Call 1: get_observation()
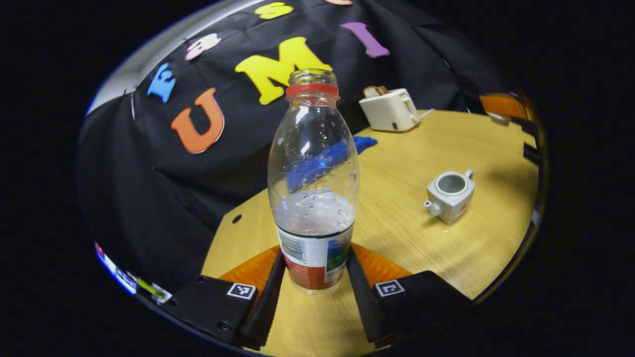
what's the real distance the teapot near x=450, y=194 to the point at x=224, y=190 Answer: 77.3 cm
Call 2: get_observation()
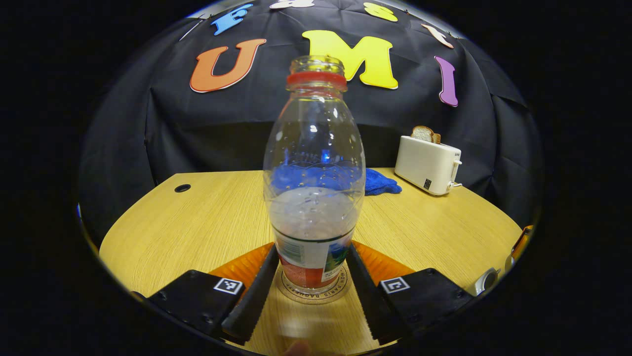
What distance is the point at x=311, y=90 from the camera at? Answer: 7.4 cm
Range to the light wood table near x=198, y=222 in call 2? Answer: 21.9 cm
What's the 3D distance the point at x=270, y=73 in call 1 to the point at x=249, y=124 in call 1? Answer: 27.2 cm
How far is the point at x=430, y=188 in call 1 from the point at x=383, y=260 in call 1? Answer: 13.5 cm
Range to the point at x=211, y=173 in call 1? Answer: 59.7 cm
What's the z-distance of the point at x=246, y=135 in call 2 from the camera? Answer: 45.4 cm
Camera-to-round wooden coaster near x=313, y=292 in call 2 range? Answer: 12.4 cm
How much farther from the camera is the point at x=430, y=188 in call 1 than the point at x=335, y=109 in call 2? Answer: 9.6 cm
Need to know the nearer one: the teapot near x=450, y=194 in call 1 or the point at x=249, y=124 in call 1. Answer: the teapot near x=450, y=194 in call 1
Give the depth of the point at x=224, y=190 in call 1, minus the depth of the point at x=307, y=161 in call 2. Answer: 57.0 cm
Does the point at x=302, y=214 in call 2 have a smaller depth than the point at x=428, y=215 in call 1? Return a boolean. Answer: true
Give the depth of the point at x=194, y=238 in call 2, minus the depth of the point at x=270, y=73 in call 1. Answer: -31.5 cm
